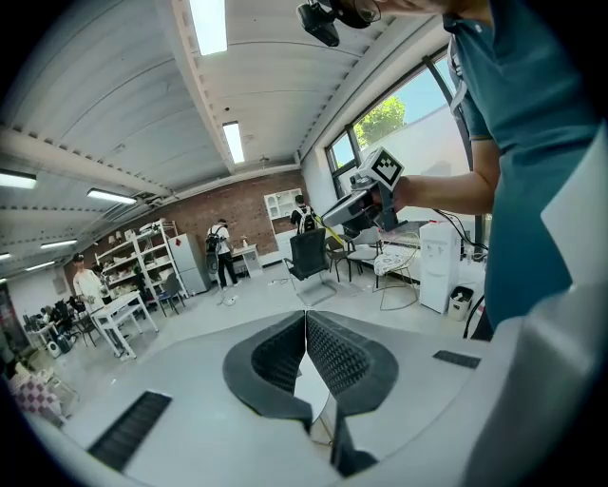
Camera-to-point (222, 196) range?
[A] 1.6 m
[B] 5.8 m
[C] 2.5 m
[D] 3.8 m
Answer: D
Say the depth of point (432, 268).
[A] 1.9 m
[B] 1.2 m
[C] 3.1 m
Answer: B
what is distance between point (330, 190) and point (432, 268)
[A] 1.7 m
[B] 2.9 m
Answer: B
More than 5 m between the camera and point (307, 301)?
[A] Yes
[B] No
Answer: B
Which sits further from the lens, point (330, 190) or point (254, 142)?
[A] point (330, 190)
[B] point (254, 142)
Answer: A
